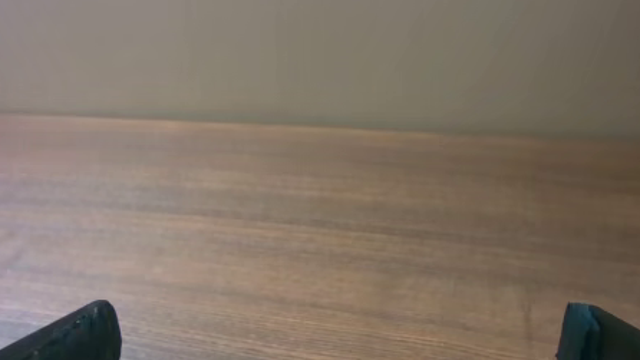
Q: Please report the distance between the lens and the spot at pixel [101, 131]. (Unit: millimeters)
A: 690 millimeters
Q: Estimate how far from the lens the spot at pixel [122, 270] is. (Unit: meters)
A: 0.414 meters
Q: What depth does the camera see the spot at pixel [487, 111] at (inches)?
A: 23.6 inches
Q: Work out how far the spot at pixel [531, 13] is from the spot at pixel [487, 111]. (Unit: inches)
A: 5.2 inches
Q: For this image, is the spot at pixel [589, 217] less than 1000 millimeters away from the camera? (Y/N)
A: Y
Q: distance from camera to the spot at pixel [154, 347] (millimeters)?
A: 338 millimeters
